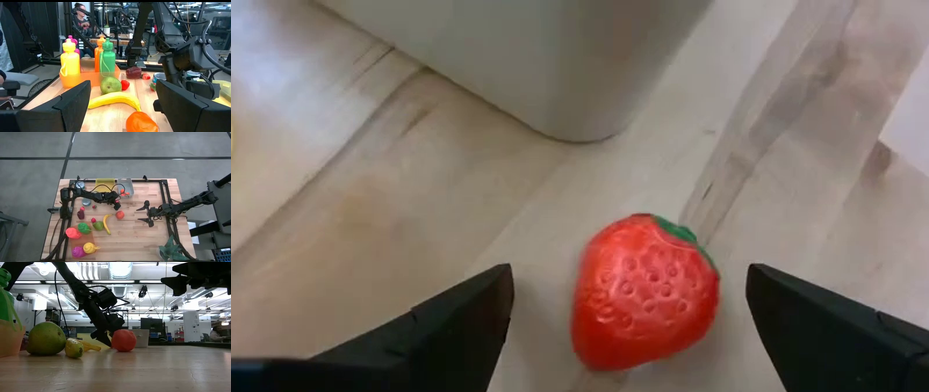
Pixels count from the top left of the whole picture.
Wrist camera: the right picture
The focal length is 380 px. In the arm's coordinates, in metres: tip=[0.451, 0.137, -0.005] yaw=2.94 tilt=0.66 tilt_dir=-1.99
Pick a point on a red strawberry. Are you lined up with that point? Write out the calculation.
Red strawberry: at (643, 289)
Going straight down, the gripper lands at: (632, 278)
Error right in the picture ≈ -0.001 m
Error up in the picture ≈ -0.004 m
Picture right, in the arm's axes = (cos(yaw), sin(yaw)) = (cos(2.94), sin(2.94)) = (-0.980, 0.200)
Picture up, in the arm's axes = (-sin(yaw), cos(yaw)) = (-0.200, -0.980)
Move = error right × picture right + error up × picture up = -0.001 × (-0.980, 0.200) + (-0.004) × (-0.200, -0.980) = (0.002, 0.004) m
Target = tip + move = (0.451, 0.137) + (0.002, 0.004) = (0.453, 0.141) m
Distance to move = √(0.002² + 0.004²) = 0.004 m
Lined up (within 0.02 m)? 0.004 < 0.02, so yes
